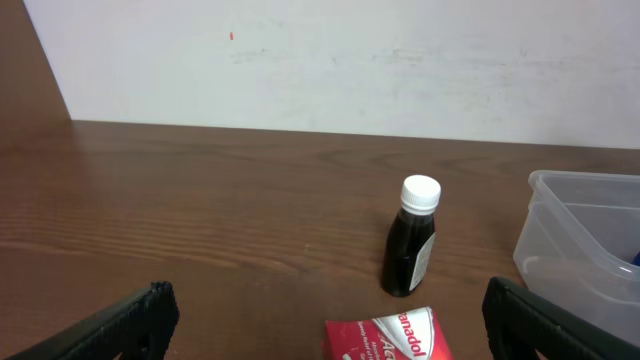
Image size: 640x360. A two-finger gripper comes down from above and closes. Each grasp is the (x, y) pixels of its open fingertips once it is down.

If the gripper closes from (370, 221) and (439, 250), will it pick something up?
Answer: No

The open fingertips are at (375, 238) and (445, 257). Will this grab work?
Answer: No

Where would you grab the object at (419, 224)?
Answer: [[385, 210], [447, 224]]

